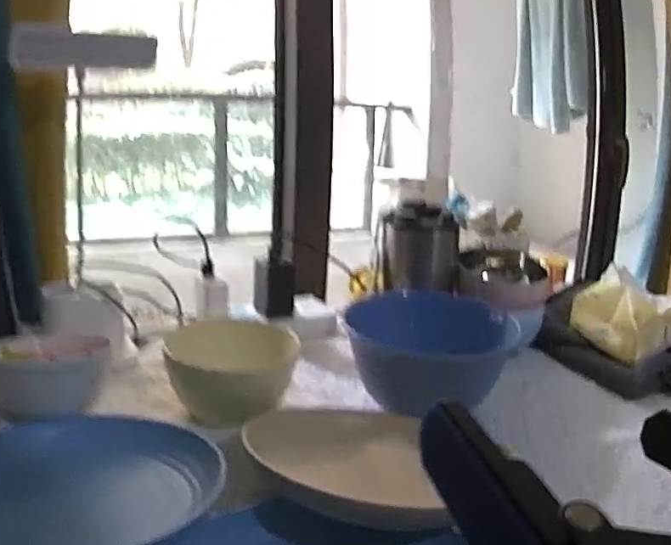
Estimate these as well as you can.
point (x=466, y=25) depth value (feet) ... 7.9
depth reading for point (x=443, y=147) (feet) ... 8.3
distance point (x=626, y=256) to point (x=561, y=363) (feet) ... 3.5
